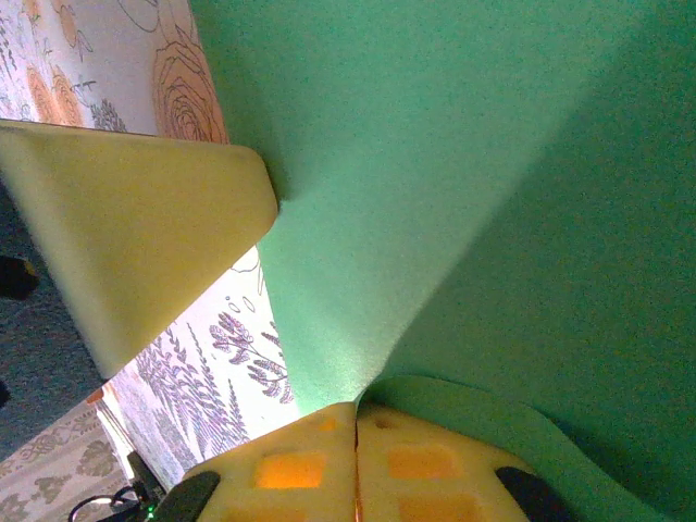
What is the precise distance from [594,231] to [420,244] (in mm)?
24

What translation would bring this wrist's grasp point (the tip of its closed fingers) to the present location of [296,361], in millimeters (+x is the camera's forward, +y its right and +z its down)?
(14, -15, -10)

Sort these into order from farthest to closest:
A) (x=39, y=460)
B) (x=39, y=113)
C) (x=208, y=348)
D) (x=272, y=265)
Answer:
(x=39, y=460) > (x=39, y=113) > (x=208, y=348) > (x=272, y=265)

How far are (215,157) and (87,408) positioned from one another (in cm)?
72.7

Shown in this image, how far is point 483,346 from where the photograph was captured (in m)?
0.063

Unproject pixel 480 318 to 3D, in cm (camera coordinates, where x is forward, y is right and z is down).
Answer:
(6.1, 1.9, 0.8)

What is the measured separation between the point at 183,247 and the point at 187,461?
0.251 meters

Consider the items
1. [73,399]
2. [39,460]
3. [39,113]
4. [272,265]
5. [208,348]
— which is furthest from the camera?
[39,460]

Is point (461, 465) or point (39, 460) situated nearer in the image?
point (461, 465)

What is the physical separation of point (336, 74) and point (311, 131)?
0.037ft

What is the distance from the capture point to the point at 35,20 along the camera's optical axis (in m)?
0.160

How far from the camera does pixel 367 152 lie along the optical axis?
0.065m

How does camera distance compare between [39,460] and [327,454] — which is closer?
[327,454]

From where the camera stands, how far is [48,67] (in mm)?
171

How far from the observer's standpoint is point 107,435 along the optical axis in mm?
632

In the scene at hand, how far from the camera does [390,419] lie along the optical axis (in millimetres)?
80

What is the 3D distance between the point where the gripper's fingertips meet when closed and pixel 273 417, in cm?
4.9

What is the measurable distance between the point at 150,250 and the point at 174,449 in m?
0.272

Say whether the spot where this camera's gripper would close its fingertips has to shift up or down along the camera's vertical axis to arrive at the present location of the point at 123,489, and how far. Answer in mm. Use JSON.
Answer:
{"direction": "down", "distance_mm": 219}

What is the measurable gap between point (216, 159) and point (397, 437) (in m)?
0.057

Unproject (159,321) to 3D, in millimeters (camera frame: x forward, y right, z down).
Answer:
(64, -29, 9)

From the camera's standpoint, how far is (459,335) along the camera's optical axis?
0.065 m

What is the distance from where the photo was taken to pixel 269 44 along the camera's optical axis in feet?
0.236

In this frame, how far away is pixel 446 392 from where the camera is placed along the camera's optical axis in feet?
0.233

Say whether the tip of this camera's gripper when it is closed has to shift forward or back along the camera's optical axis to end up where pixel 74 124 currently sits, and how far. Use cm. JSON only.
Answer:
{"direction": "forward", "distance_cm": 8.0}

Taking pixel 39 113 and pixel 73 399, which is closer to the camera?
pixel 73 399

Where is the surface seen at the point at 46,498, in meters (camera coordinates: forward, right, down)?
(0.624, -0.452, 0.353)
